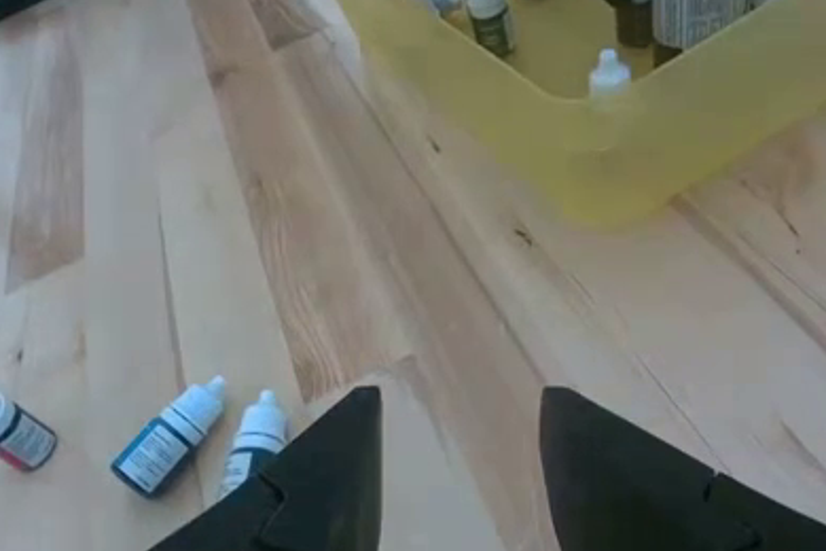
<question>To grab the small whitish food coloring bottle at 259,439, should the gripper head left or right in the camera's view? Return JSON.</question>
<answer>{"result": "left"}</answer>
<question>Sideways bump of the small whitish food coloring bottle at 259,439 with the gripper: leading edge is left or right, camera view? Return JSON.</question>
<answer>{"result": "left"}</answer>
